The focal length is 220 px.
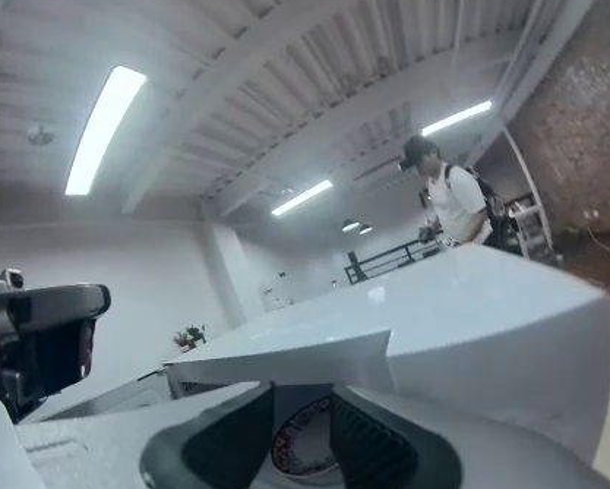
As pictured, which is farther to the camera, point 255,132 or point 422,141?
point 255,132

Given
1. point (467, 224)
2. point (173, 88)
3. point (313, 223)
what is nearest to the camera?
point (467, 224)

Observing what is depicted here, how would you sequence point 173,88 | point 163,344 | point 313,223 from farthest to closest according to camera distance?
point 313,223, point 163,344, point 173,88

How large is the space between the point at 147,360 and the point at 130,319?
1.622 feet

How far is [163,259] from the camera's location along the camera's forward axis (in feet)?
8.704

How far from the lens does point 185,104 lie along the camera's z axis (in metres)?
1.624

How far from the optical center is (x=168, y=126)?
1.721 m

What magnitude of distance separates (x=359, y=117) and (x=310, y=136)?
641 mm

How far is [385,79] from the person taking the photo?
2340 mm

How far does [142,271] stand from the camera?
2.352 meters

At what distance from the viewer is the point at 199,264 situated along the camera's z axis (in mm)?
3138

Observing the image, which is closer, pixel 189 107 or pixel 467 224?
pixel 467 224

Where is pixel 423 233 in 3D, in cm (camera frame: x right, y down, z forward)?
(79.8, -9.0, 141.2)

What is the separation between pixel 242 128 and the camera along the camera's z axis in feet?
7.890

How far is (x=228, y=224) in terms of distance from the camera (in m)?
3.659

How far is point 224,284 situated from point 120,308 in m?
1.540

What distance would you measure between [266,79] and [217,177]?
1.614 meters

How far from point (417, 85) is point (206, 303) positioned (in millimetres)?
3896

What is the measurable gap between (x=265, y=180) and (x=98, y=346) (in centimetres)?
286.5

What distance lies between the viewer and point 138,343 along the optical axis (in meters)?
1.934

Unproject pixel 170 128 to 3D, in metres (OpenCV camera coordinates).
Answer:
(-1.166, -1.061, 1.712)

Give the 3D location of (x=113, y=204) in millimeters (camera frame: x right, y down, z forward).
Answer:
(-2393, -586, 2293)

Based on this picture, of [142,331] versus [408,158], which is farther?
[142,331]
